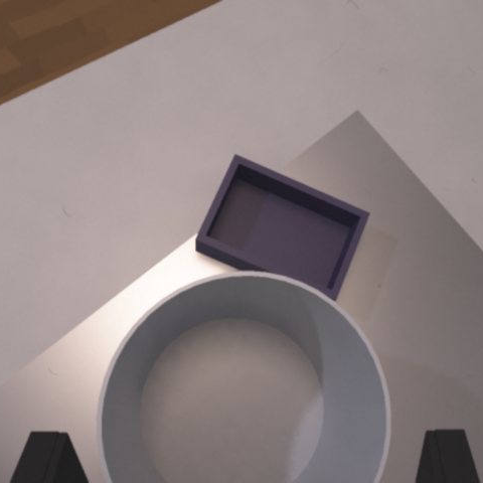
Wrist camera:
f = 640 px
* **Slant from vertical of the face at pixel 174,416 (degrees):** 90 deg
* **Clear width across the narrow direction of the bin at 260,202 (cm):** 3.9 cm
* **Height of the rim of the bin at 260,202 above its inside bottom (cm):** 2.2 cm
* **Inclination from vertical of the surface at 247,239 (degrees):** 90 deg
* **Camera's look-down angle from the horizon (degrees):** 76 deg
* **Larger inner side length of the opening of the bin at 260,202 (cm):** 6.4 cm
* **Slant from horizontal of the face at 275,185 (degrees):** 90 deg
